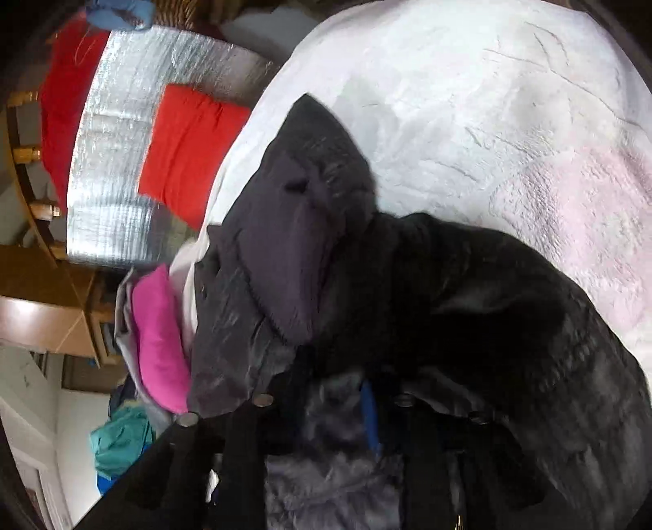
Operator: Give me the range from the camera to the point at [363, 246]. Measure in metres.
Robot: 0.10 metres.
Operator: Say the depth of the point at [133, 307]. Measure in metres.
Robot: 0.51 metres.
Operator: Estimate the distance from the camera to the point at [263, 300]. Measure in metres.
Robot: 0.14 metres.
